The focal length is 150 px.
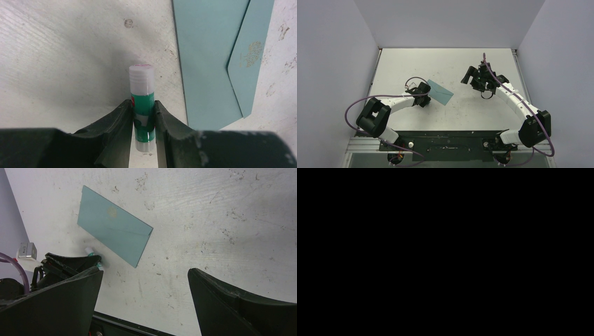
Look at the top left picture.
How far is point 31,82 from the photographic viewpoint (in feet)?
0.38

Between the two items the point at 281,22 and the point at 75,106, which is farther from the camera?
the point at 281,22

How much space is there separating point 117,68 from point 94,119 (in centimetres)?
5.7

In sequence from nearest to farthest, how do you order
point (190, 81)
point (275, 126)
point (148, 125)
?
1. point (148, 125)
2. point (190, 81)
3. point (275, 126)

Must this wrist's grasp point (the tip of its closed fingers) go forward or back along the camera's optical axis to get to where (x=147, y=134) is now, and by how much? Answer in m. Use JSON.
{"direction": "back", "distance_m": 0.018}

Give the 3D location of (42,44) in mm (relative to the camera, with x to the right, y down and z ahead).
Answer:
(-74, -29, 105)

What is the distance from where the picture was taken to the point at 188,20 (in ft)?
0.43

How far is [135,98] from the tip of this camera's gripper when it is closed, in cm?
3.0

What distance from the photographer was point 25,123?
0.13 m

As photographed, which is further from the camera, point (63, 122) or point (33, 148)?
point (63, 122)

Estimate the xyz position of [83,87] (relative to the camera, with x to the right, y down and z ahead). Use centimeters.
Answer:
(-5.5, 0.1, 12.9)

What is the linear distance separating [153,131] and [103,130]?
0.07m

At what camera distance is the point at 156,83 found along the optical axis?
15.2 centimetres

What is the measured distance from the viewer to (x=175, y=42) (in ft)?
0.45

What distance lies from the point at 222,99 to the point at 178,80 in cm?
7.9

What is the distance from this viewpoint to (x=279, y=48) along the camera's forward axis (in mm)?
190

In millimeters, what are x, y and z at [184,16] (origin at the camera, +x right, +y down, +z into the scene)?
(31, -59, 128)

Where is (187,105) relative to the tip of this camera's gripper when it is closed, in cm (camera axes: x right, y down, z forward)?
(5.3, 0.7, 3.2)

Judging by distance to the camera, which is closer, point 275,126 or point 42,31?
point 42,31

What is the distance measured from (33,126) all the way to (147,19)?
0.436 feet

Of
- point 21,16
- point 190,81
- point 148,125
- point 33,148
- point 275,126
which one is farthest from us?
point 275,126

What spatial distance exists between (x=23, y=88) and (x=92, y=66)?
0.05m

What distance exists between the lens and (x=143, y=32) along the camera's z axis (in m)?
0.12

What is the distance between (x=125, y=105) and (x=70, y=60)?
56 millimetres

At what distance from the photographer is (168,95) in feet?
0.54

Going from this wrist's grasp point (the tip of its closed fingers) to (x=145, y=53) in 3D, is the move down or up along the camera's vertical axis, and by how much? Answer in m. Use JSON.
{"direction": "up", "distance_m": 0.045}

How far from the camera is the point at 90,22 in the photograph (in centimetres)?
10.8
